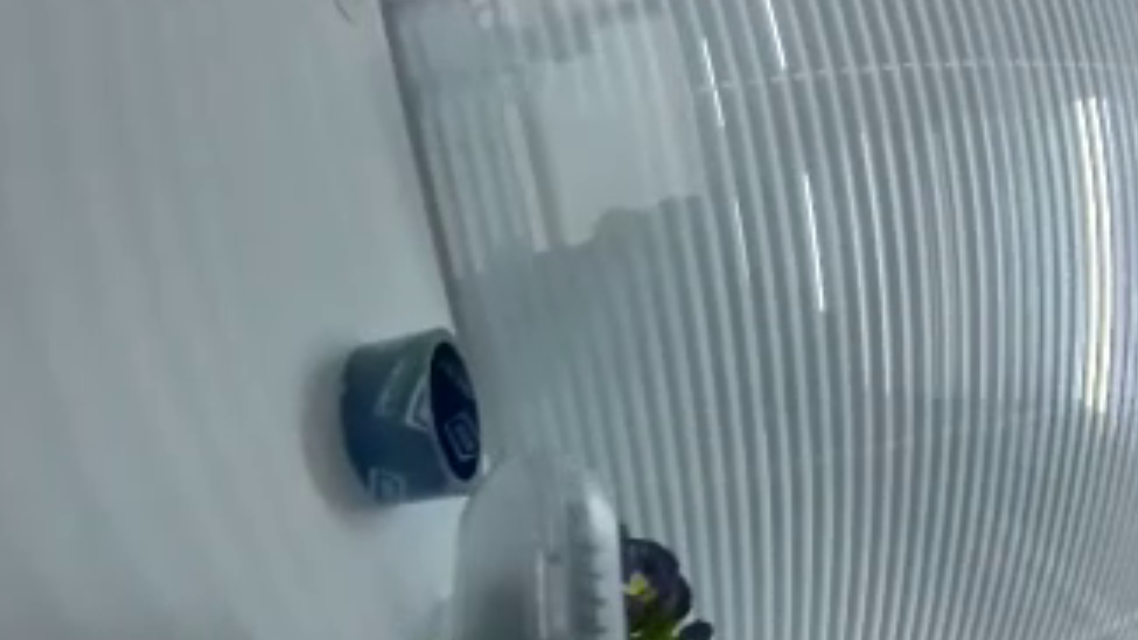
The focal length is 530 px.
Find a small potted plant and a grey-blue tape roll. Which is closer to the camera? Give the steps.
Small potted plant: at (660, 610), depth ≈ 29.7 cm
Grey-blue tape roll: at (407, 421), depth ≈ 25.7 cm
Depths: 25.7 < 29.7
Closer to the camera: grey-blue tape roll
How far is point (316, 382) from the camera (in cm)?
25.5
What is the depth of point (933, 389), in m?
0.418
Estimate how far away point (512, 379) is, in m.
0.492
